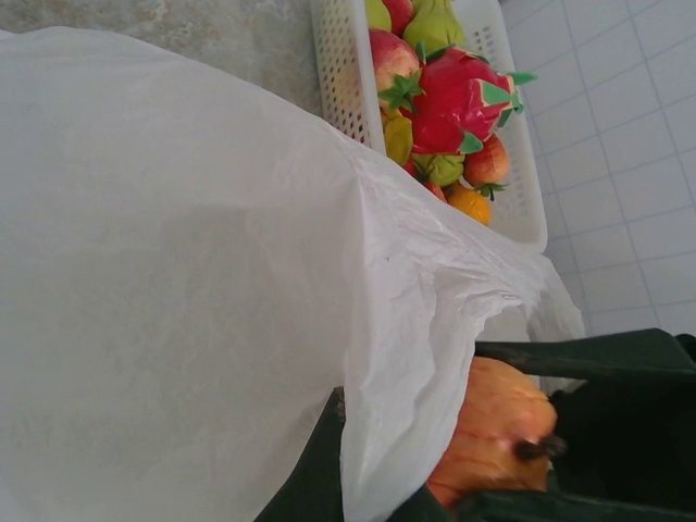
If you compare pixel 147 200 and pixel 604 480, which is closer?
pixel 604 480

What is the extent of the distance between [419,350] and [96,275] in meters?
0.224

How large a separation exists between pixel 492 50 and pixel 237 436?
1.644ft

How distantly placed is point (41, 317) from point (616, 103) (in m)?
0.767

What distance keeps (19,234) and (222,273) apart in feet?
0.366

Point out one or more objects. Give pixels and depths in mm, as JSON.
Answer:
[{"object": "bag", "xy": [186, 272], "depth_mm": 261}, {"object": "pink dragon fruit", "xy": [463, 99], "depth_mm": 367}]

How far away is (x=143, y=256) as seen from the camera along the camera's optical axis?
25.5cm

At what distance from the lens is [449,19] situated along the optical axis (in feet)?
1.489

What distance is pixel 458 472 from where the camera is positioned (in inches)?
4.13

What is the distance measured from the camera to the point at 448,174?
0.469 m

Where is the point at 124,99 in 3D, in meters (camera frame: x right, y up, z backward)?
(-0.129, 0.095, -0.245)

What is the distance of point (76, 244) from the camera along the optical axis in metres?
0.244

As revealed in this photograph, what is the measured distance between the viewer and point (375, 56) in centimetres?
33.4

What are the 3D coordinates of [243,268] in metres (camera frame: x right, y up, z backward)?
(-0.063, -0.003, -0.259)

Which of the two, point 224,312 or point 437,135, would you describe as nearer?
point 224,312

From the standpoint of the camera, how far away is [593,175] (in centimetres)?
68.5

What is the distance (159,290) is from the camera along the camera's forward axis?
0.849 feet

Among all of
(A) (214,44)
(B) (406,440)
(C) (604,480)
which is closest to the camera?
(B) (406,440)
